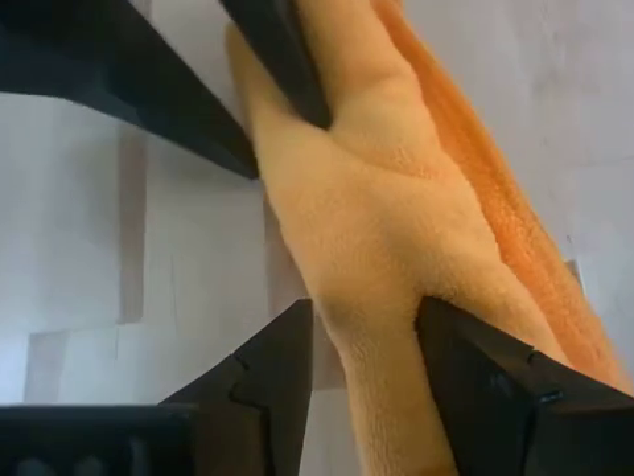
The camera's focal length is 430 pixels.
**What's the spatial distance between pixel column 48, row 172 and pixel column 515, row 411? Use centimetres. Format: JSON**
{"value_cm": 15.9}

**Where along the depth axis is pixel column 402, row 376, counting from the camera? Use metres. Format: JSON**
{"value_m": 0.100}

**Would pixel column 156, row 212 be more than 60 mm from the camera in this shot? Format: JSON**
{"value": true}

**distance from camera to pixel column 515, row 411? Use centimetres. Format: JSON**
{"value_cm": 6.2}

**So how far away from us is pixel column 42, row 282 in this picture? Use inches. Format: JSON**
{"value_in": 5.5}

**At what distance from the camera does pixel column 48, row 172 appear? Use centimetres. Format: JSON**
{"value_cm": 15.0}

